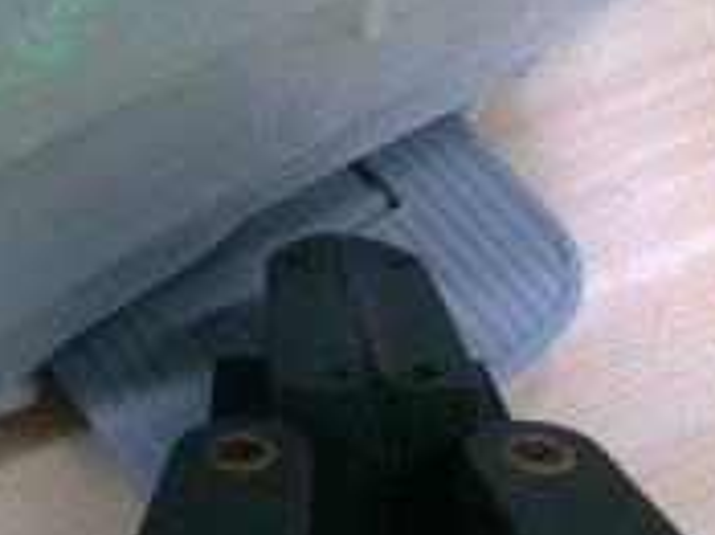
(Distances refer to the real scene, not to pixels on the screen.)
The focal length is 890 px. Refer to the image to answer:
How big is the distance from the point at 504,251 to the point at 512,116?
37 millimetres

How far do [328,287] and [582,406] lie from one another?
0.050 m

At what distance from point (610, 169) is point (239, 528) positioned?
0.340ft

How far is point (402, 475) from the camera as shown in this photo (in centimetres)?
7.6

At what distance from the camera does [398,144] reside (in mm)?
128

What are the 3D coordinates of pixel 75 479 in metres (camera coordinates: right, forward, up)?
(-0.038, 0.115, -0.028)

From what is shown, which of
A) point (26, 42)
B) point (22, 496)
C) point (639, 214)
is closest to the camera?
point (26, 42)

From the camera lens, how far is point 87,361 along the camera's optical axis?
110mm

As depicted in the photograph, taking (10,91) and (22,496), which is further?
(22,496)

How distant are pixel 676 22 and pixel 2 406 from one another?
0.432 ft

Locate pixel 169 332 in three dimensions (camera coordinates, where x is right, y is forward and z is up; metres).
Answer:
(-0.022, 0.104, -0.008)

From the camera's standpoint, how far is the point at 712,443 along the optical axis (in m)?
0.123

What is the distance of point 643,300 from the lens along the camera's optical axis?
134 mm

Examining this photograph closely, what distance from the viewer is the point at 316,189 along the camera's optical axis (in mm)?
125

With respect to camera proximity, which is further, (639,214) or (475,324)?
(639,214)

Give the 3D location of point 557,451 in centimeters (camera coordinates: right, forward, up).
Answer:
(1.6, 7.4, -1.5)

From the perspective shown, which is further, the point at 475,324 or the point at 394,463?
the point at 475,324

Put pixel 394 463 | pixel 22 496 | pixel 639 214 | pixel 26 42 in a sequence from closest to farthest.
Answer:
pixel 26 42 < pixel 394 463 < pixel 22 496 < pixel 639 214

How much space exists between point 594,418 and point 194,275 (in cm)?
5.7

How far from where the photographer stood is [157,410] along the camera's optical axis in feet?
0.323

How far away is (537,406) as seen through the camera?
4.87 inches

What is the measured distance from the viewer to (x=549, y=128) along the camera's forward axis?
15.1 centimetres
